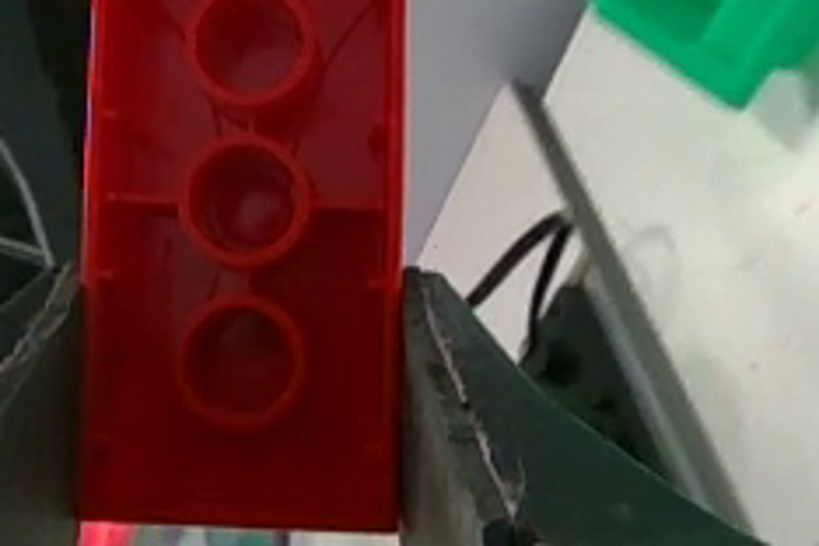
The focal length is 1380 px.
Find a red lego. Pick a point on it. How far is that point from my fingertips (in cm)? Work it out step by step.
Where the fingertips would meet: at (244, 297), depth ≈ 14.9 cm
Red lego: at (246, 82), depth ≈ 14.2 cm
Forward = object depth − fingertip depth = 14.2 − 14.9 = -0.7 cm
Right of the fingertips ≈ 0.0 cm
Down from the fingertips ≈ -2.3 cm
Total distance = √(forward² + right² + down²) = √((-0.7)² + 0.0² + (-2.3)²) = 2.4 cm
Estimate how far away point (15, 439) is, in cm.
11.2
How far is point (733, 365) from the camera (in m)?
0.507
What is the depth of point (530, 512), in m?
0.083
